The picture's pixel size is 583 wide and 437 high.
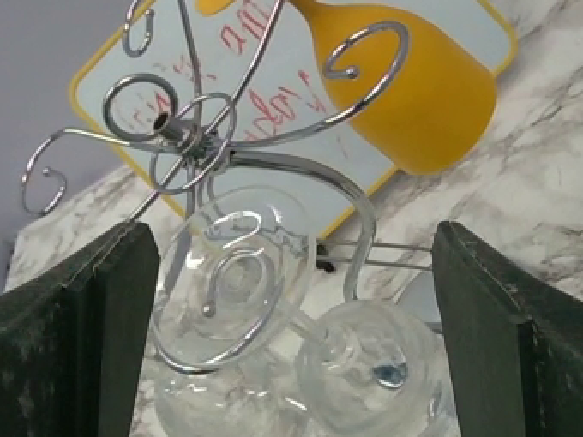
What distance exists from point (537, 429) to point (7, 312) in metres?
0.072

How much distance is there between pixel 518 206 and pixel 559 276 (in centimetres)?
7.4

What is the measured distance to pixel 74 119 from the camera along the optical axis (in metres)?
0.922

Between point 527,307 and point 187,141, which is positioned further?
point 187,141

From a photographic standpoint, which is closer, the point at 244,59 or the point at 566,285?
the point at 566,285

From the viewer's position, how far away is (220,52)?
0.625m

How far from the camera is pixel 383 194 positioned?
666 millimetres

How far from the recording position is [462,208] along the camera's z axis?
1.974 feet

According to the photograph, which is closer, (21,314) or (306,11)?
(21,314)

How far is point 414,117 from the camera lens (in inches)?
14.38

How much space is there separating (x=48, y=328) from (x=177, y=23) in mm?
568

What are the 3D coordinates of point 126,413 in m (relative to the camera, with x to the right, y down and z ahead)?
(-0.031, 0.036, 0.131)

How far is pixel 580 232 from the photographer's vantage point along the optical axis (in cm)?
52.3

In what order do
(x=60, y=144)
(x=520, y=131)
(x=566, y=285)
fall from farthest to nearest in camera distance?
1. (x=60, y=144)
2. (x=520, y=131)
3. (x=566, y=285)

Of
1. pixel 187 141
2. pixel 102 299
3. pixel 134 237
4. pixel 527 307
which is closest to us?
pixel 527 307

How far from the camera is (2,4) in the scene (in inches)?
29.70

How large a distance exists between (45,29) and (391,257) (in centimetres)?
49.3

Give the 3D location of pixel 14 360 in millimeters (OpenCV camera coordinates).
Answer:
(-34, 17, 85)

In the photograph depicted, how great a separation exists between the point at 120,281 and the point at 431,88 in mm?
271

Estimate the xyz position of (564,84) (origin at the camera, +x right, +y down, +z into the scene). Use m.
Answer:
(0.247, -0.121, 0.588)

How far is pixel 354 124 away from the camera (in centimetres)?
38.0

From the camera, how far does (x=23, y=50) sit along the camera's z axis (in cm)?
81.4

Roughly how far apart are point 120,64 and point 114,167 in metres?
0.393
